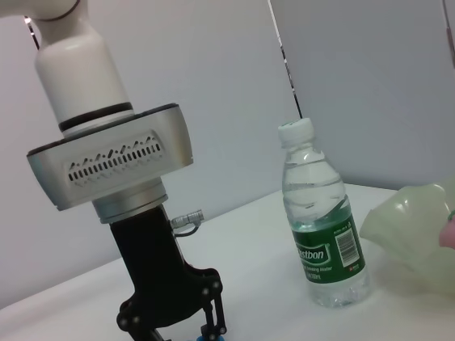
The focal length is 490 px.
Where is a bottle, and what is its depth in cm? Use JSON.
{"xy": [317, 204], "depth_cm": 43.8}
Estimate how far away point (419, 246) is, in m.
0.516
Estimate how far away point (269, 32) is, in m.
0.912
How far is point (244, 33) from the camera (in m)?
0.894
